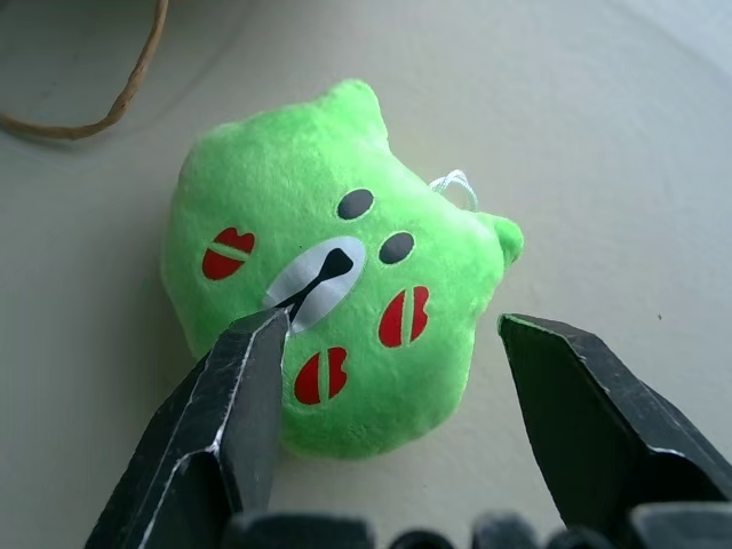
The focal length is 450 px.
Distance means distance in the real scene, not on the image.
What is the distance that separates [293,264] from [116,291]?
0.087 meters

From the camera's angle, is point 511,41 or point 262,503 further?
point 511,41

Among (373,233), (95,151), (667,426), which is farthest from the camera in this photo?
(95,151)

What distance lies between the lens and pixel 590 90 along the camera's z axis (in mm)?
188

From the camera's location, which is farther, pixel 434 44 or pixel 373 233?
pixel 434 44

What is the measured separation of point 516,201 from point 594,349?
110mm

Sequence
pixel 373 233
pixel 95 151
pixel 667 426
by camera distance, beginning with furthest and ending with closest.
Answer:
pixel 95 151, pixel 373 233, pixel 667 426

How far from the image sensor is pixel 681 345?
167mm

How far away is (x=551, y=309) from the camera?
16.6cm

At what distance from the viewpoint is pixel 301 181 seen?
0.401 feet

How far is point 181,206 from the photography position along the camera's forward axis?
12.9 centimetres

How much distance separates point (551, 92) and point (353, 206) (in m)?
0.121

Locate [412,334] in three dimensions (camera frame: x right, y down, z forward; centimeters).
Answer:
(1.3, 1.6, 11.7)

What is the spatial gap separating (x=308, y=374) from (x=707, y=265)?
0.533ft

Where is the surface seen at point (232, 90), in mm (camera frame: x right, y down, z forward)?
(-52, -74, 181)

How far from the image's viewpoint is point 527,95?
18.7cm

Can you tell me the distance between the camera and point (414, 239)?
119 millimetres

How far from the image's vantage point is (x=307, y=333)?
4.62 inches

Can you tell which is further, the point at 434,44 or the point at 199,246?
the point at 434,44

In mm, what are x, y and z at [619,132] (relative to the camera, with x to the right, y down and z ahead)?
(106, -59, 185)

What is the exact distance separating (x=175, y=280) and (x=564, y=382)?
0.337 feet

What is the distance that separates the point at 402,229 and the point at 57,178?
0.140 metres

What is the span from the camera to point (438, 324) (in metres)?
0.118
